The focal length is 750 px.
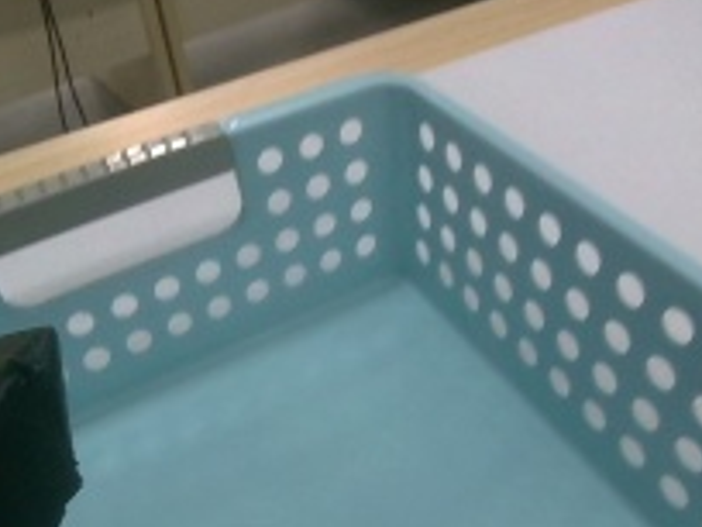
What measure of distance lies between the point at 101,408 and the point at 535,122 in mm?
252

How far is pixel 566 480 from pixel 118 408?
14.9 centimetres

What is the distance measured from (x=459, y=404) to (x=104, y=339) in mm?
119

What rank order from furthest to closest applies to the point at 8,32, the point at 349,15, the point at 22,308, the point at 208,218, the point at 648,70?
the point at 349,15 → the point at 8,32 → the point at 648,70 → the point at 208,218 → the point at 22,308

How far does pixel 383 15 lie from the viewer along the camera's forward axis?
78.66 inches

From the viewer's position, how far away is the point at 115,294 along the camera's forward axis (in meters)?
0.238

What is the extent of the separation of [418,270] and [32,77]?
1.290m

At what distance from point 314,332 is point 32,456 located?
0.194m

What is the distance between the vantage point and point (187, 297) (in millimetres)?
252

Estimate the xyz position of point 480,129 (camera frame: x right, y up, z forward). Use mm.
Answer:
(37, 39, 221)

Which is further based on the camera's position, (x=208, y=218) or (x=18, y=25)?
(x=18, y=25)

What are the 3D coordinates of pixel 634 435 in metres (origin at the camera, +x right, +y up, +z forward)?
(0.077, -0.047, 0.200)

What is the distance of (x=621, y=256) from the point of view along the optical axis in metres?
0.183

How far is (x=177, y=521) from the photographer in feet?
0.730

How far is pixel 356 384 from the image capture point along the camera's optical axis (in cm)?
25.6

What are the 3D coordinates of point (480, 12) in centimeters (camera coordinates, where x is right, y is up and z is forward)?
(9.2, 17.8, 54.4)

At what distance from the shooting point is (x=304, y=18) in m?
2.014

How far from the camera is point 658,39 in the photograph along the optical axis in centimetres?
44.5

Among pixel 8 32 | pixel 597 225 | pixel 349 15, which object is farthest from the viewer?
pixel 349 15

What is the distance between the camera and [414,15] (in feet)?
6.535

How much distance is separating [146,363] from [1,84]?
1275mm

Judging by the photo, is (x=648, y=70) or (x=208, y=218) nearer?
(x=208, y=218)

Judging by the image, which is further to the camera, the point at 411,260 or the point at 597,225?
the point at 411,260
